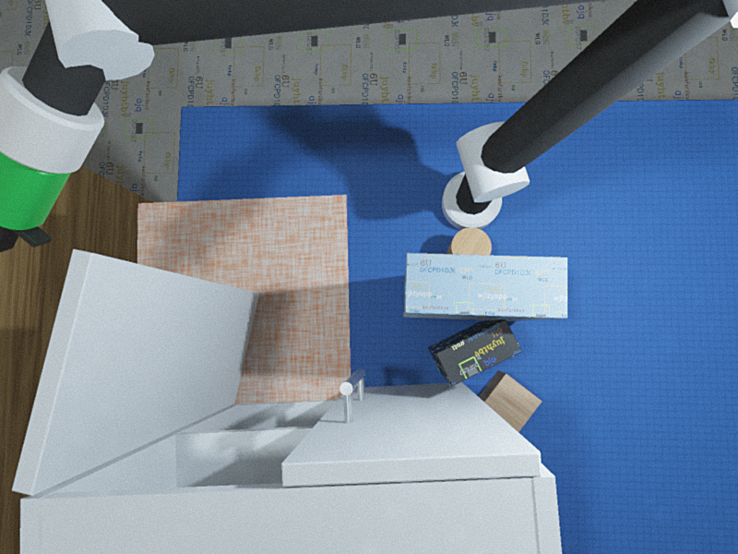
What's the depth to point column 225, row 197 (millimeters)? Roughly is fine. Answer in JSON. Answer: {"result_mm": 785}
Which one's further back, the box at column 485, row 287 or point column 244, row 424? Answer in JSON. Answer: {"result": "point column 244, row 424"}
Can you tell how far point column 464, row 186 is from the camera (millimeters)? Roughly is fine. Answer in JSON. Answer: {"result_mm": 638}
camera to point column 377, row 251 distance pls
Measure in millimeters. Roughly is fine. Answer in JSON. Answer: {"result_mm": 765}
Based on this photo, what's the distance between the cube at column 509, row 400 and the box at column 485, row 287 (millimeters)? Roughly is fine. Answer in JSON. Answer: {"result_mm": 223}
Measure point column 603, row 50 to point column 244, row 424, straight line. Measure in millimeters. Roughly is fine. Answer in JSON. Answer: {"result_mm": 614}
Could you tell me how far apart point column 377, row 251 and point column 464, row 186 really are (millimeters)? Roughly is fine. Answer in JSON. Answer: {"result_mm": 177}
What's the z-distance of point column 603, row 50 from the camera (millimeters)? Roughly is fine. Answer in JSON. Answer: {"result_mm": 370}
